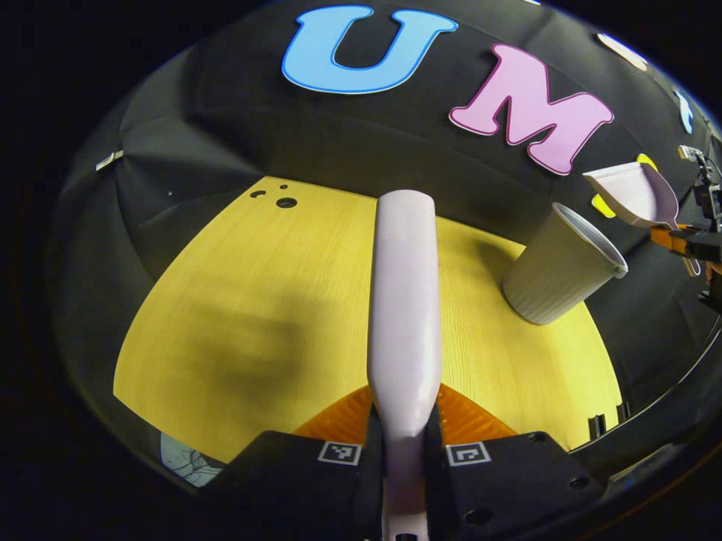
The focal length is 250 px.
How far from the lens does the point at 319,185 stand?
707mm

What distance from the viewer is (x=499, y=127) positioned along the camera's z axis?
1.304 feet

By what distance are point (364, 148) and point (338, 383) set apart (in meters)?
0.593

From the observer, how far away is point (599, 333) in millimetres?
457

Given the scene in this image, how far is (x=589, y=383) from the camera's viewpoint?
0.320 m

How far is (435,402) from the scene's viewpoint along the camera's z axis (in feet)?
0.332

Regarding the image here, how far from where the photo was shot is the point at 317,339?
0.360 metres

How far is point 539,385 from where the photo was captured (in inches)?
12.98

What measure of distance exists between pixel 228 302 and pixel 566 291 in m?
0.645

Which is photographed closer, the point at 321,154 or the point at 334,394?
the point at 334,394

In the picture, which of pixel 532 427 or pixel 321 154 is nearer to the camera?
pixel 532 427

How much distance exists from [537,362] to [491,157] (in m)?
0.568

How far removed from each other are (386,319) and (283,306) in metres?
0.315

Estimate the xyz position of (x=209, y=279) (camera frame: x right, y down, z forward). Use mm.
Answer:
(-288, 16, 389)

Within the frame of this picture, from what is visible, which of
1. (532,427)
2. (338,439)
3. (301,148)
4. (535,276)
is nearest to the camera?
(338,439)

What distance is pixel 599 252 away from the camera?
0.864 feet

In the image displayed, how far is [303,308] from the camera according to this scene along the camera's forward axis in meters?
0.395

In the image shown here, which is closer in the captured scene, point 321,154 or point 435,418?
point 435,418

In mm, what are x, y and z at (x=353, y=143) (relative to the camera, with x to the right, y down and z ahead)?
(-36, -370, 546)

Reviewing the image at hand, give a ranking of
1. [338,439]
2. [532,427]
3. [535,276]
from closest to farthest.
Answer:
[338,439]
[532,427]
[535,276]

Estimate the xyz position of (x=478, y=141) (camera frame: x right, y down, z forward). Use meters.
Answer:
(0.267, -0.362, 0.454)

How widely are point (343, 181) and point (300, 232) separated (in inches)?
9.68

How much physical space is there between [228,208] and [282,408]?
54.0 centimetres
